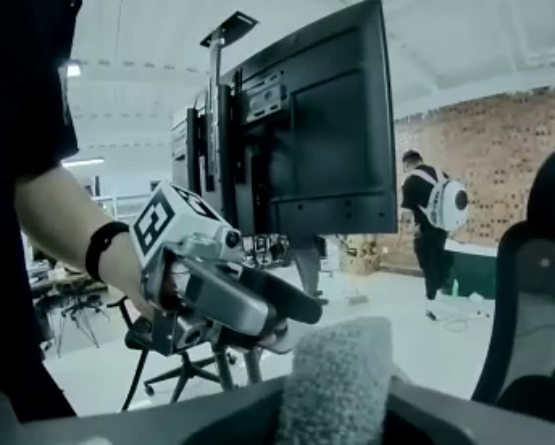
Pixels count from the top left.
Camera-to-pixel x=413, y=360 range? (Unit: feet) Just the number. 4.5
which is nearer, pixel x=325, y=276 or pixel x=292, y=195 pixel x=292, y=195
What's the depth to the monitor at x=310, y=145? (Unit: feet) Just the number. 2.3
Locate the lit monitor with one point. lit monitor not visible
